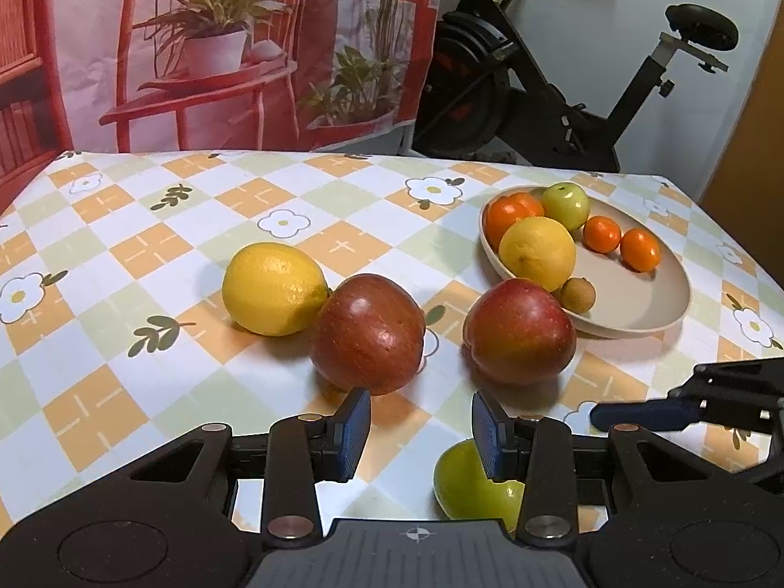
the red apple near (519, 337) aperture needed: 6 centimeters
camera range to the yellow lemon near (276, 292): 23 centimeters
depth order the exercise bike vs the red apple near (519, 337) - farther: The exercise bike
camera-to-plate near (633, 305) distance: 34 centimeters
